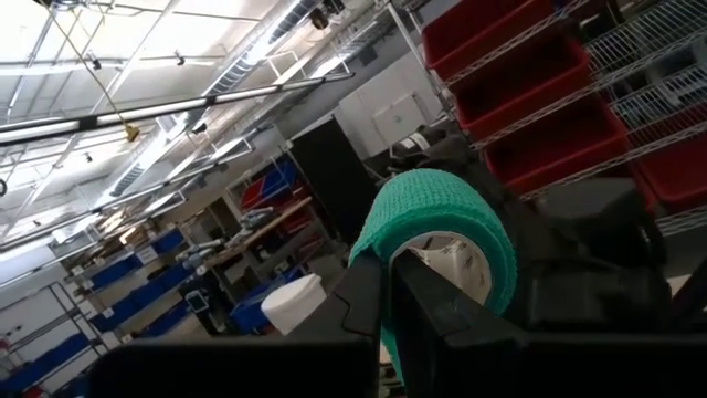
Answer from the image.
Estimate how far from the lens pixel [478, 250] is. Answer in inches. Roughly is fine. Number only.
4
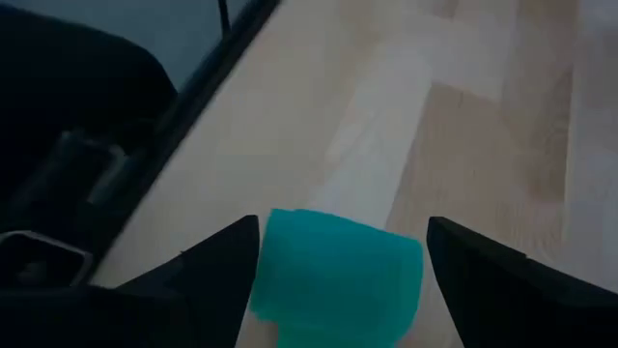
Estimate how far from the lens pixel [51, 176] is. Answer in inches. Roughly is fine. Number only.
5
